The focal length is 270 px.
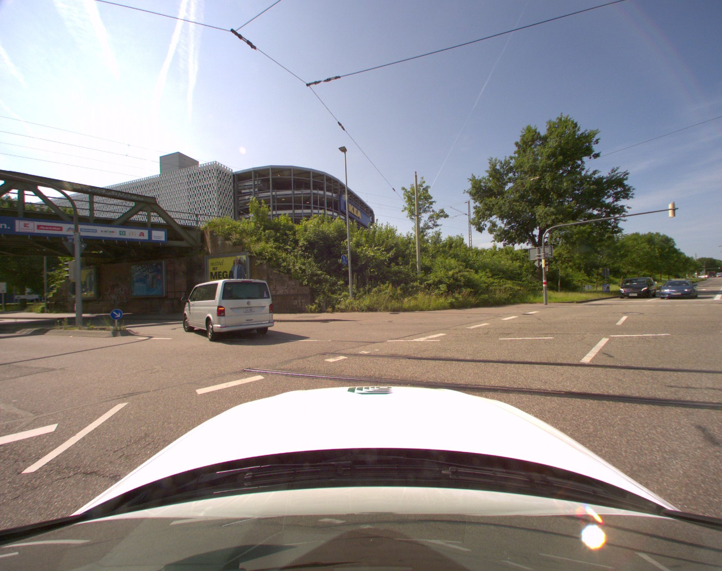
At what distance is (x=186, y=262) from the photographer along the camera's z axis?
2061 centimetres

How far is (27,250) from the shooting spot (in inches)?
865

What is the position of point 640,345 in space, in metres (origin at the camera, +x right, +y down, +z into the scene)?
(6.25, 1.37, 6.15)

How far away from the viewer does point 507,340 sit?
7.17 m

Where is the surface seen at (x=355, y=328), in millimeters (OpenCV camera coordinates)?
(-428, 1735, 10783)

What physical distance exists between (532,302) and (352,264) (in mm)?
14282

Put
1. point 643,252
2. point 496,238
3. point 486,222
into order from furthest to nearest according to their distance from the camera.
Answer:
point 643,252, point 496,238, point 486,222

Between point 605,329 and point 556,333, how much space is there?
68.4 inches

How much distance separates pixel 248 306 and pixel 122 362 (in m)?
3.13

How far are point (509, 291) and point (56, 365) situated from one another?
2472 centimetres

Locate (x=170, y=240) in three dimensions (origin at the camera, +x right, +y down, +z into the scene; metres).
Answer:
(-15.46, -3.41, 21.37)

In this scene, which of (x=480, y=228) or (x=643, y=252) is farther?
(x=643, y=252)

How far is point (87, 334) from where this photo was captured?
35.6ft

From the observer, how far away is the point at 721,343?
6007 millimetres

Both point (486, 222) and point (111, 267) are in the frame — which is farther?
point (486, 222)

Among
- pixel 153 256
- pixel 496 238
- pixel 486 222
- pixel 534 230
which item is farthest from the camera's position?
pixel 496 238

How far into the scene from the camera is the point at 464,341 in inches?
285

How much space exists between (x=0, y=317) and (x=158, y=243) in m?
15.1

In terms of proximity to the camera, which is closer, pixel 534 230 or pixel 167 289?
pixel 167 289

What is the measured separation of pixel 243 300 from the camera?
8.12 m

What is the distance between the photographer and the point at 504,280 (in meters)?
24.2

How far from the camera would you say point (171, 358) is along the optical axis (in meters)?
6.65

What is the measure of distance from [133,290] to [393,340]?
24590 millimetres
